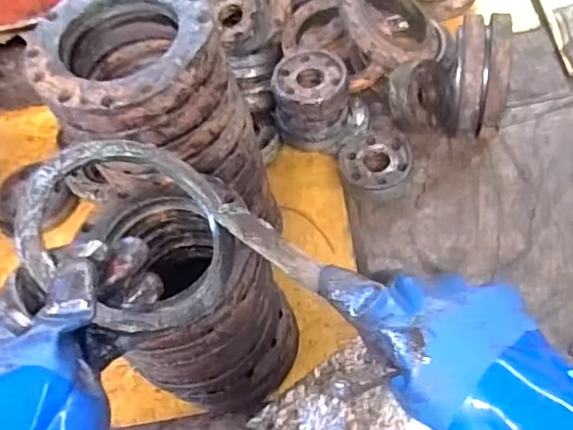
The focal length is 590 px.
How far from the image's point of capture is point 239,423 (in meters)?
0.81

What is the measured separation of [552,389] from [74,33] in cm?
61.0

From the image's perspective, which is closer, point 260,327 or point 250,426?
point 260,327

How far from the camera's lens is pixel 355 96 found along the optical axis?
3.349 ft

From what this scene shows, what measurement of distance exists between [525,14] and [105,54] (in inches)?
32.75

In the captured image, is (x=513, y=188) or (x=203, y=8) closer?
(x=203, y=8)

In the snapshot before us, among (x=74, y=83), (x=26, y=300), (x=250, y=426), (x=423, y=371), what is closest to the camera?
(x=423, y=371)

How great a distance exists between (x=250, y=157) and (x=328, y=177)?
0.26 metres

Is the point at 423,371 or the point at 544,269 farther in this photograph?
the point at 544,269

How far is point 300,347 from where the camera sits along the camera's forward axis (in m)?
0.82

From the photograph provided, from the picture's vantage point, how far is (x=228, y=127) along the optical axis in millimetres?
717

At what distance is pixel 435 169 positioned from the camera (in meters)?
0.99

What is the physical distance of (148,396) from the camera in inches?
34.69

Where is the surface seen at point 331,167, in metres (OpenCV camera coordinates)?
(0.081, -0.080, 1.014)

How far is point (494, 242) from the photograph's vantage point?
885 mm

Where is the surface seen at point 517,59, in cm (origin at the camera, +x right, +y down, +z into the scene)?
(44.6, -29.9, 110.4)

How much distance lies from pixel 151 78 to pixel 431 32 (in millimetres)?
658

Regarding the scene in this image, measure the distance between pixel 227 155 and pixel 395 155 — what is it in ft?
1.16

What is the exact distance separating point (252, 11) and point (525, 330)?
2.763 feet

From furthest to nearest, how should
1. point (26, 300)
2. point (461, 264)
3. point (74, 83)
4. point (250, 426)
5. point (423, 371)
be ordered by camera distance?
point (461, 264) → point (250, 426) → point (74, 83) → point (26, 300) → point (423, 371)

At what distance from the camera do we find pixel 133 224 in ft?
2.26

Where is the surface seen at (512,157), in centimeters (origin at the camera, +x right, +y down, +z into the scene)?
(38.6, -9.8, 97.0)

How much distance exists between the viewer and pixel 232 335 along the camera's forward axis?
0.64 metres
